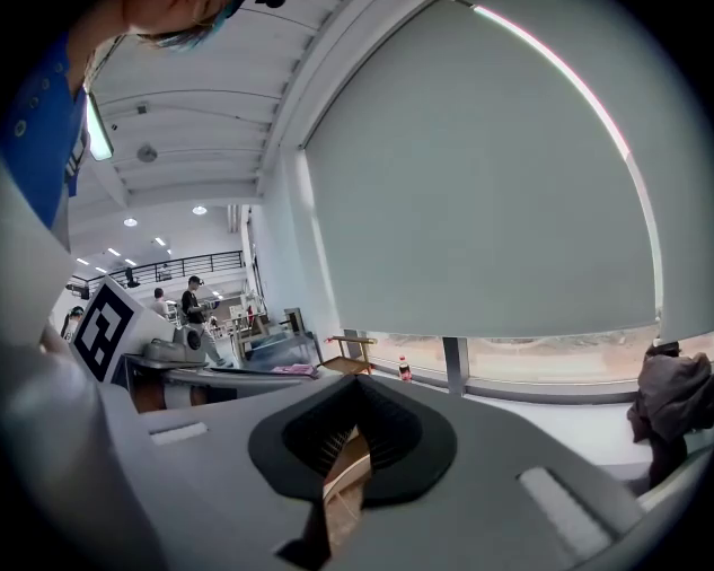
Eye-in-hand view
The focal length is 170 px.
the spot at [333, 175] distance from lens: 1142 mm
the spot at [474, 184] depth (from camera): 505 mm
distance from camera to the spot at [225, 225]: 4713 mm
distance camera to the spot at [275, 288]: 2147 mm
